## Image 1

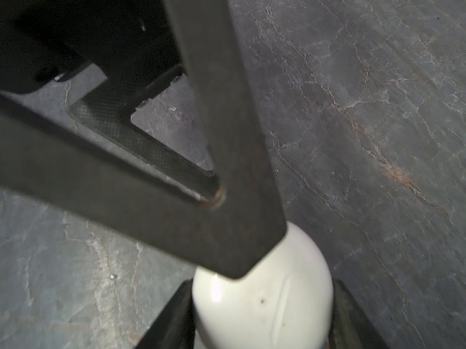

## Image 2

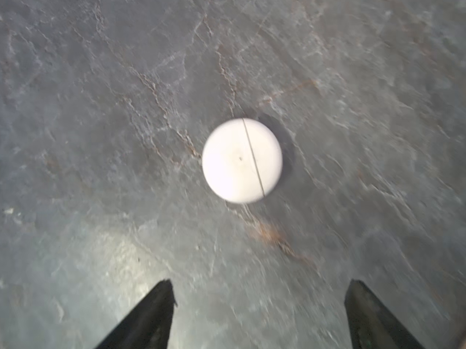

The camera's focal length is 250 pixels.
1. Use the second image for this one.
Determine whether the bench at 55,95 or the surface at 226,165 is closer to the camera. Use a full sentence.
Checking the bench at 55,95 against the surface at 226,165, the one with less depth is the surface at 226,165.
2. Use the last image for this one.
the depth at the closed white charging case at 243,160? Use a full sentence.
The z-distance from the camera to the closed white charging case at 243,160 is 5.8 in.
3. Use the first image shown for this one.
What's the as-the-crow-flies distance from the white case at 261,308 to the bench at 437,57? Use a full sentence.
The Euclidean distance from the white case at 261,308 to the bench at 437,57 measures 10.3 in.
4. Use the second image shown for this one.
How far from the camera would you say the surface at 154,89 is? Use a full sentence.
From where the picture was taken, the surface at 154,89 is about 7.0 in away.
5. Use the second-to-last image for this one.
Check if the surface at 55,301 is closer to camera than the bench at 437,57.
Yes
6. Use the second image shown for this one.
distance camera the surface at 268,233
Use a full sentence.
The distance from the camera to the surface at 268,233 comes out to 6.5 in.
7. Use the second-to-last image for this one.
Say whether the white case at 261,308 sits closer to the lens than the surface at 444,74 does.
Yes
